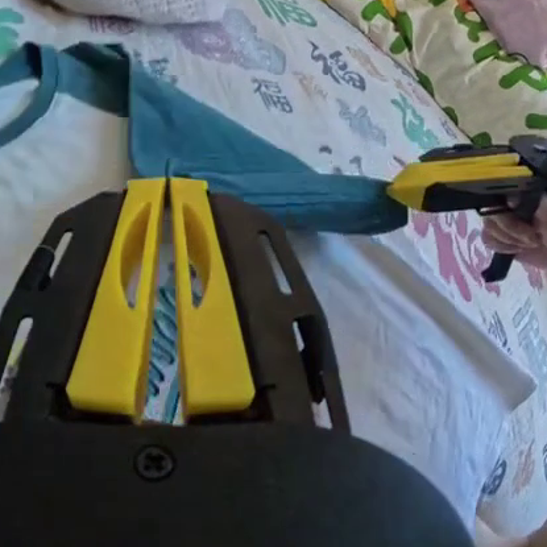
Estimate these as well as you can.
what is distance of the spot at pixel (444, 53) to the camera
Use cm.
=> 69.7 cm
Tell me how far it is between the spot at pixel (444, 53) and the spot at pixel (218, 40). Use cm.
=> 59.6 cm
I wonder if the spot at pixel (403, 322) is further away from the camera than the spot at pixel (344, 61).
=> Nope
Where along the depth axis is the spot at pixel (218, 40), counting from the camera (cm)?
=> 36.8 cm
